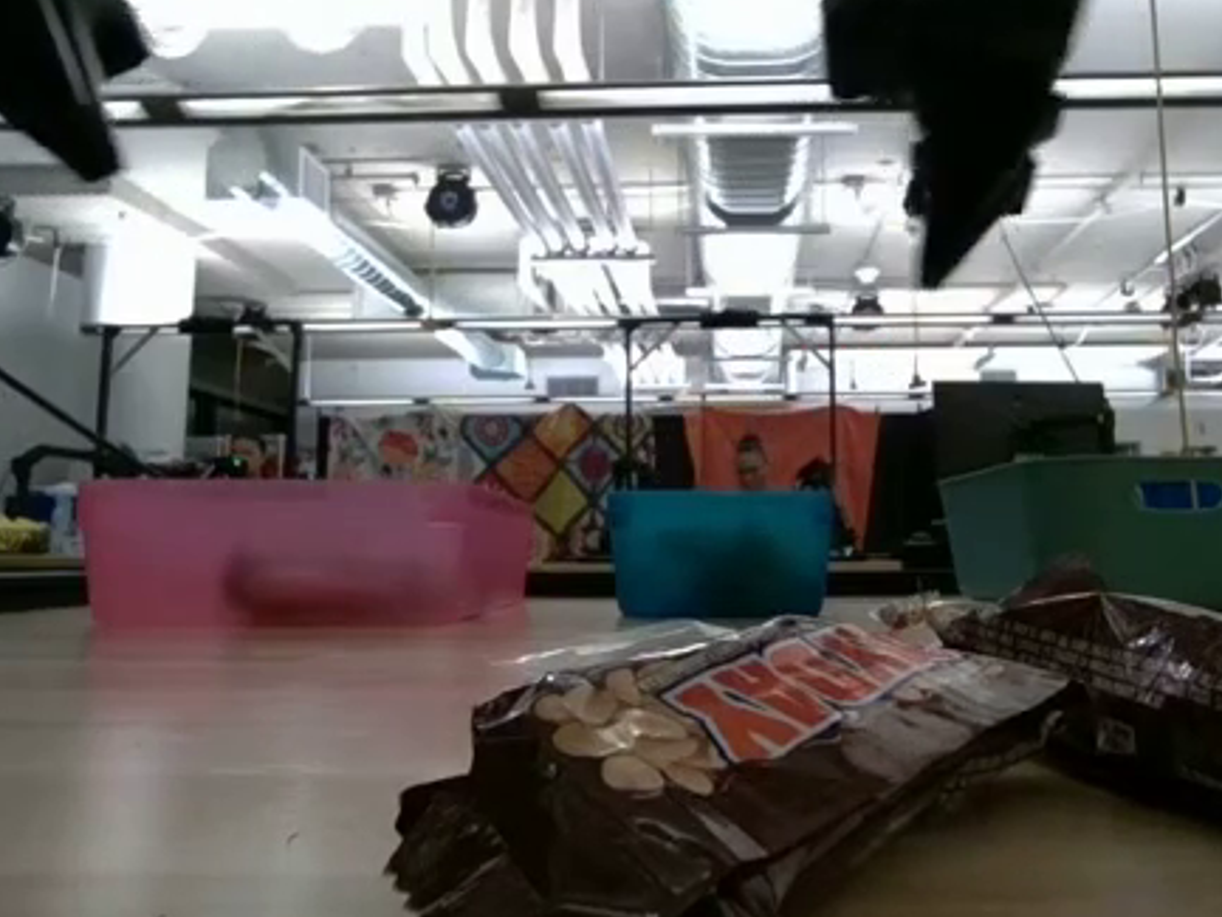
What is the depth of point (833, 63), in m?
0.447
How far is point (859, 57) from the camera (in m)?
0.442
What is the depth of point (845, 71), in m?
0.454
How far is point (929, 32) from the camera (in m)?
0.413
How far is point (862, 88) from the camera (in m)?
0.470
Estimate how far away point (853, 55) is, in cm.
44.0
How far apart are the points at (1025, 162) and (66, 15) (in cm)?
41.1
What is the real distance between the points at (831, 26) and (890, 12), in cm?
2.9
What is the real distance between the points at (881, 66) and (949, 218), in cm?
9.6
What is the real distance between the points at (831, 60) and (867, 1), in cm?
4.4
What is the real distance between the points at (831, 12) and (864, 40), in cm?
2.1
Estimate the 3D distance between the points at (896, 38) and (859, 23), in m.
0.018
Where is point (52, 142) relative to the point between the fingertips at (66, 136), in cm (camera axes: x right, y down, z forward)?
-0.9, -0.1, 0.8
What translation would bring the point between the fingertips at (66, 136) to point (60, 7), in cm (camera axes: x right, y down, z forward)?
-1.6, -4.4, 2.1
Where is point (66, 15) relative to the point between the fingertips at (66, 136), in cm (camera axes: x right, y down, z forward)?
-1.8, -4.4, 2.6
